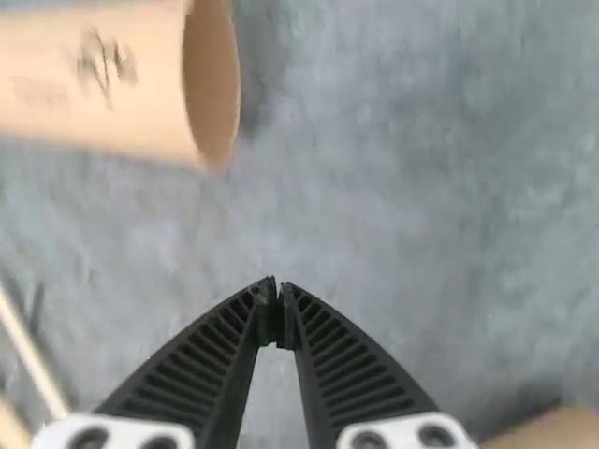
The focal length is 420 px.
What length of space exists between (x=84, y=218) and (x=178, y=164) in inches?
2.17

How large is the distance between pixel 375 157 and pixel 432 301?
0.274 feet

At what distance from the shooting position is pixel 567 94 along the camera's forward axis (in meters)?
0.218

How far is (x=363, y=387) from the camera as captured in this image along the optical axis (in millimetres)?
88

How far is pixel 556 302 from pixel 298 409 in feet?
0.503

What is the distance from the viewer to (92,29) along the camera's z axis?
14.4cm

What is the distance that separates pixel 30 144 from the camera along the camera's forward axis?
8.30 inches

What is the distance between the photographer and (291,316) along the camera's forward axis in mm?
116

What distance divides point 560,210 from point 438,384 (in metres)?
0.115

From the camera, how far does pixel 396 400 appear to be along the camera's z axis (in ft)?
0.276

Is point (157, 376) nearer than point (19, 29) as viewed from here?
Yes

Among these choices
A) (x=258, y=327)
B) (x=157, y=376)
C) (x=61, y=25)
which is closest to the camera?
(x=157, y=376)

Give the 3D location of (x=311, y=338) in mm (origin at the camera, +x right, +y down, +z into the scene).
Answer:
(1, 28, 105)

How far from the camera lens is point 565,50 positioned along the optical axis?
0.216m

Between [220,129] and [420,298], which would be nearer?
[220,129]

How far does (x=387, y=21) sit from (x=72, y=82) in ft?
0.482

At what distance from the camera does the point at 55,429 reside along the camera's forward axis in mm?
72

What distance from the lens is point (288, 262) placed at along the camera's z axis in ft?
0.731

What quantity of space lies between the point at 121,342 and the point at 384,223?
0.154 meters

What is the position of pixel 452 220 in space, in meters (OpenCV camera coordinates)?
(0.076, -0.003, 0.223)

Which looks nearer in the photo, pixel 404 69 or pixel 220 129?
pixel 220 129

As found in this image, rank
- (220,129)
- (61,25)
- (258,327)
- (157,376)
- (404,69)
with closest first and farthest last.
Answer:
1. (157,376)
2. (258,327)
3. (61,25)
4. (220,129)
5. (404,69)

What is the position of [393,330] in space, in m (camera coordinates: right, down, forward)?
(0.046, 0.057, 0.230)
